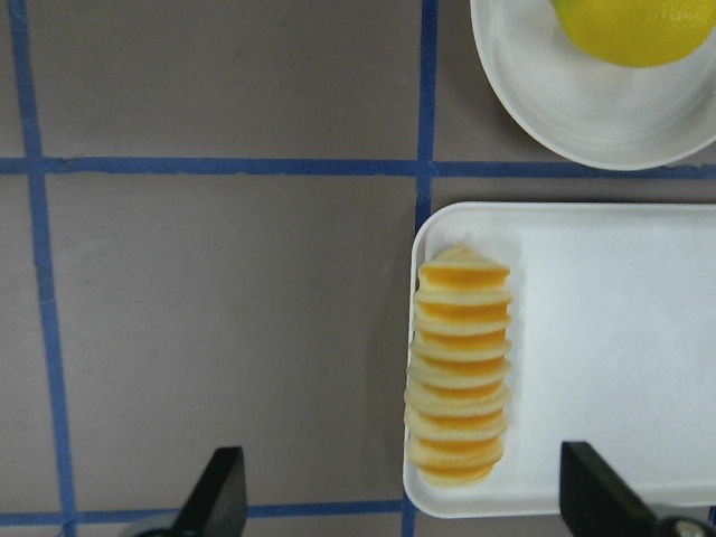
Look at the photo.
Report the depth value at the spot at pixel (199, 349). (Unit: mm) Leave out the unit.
342
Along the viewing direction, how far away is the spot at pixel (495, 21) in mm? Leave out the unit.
306
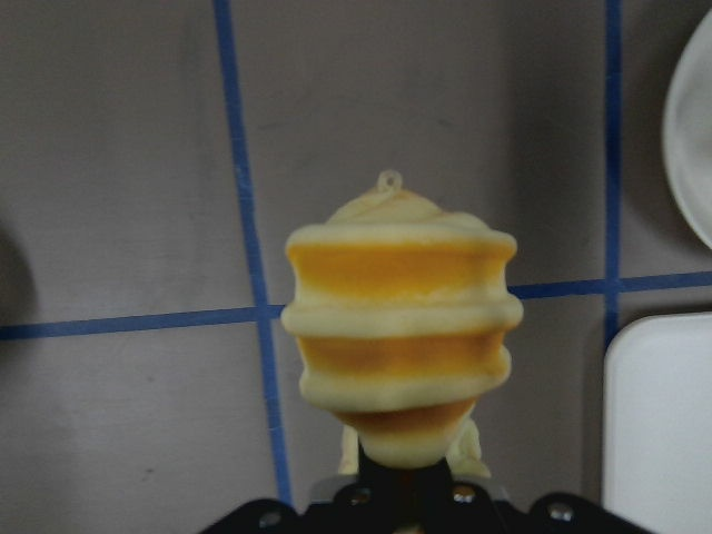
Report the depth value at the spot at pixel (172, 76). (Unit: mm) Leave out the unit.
315
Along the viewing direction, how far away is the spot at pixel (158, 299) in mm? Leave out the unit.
343
